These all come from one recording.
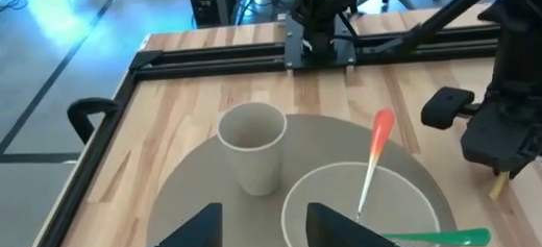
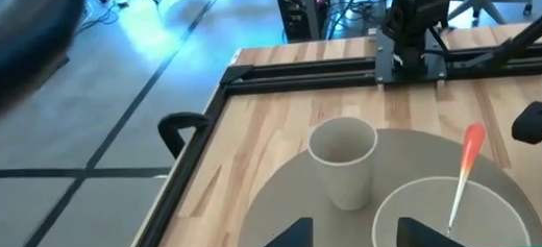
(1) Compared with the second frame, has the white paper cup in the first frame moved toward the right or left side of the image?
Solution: Left
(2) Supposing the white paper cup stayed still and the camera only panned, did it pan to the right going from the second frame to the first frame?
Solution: Yes
